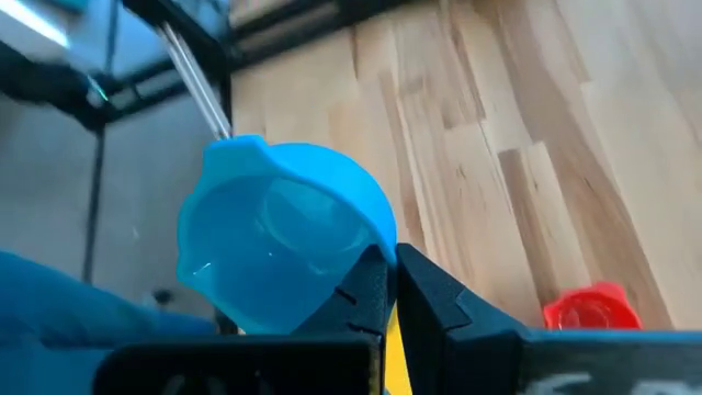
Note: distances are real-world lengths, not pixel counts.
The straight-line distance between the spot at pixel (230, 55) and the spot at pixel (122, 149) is 177 cm.
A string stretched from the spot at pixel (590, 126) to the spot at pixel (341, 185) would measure 33 cm.
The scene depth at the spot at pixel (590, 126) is 33 cm.
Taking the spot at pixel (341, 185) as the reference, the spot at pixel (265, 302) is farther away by 3 cm.
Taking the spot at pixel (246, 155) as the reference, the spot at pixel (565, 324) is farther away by 20 cm.
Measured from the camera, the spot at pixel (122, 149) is 189 cm away.
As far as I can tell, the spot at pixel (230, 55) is 50 cm from the camera.
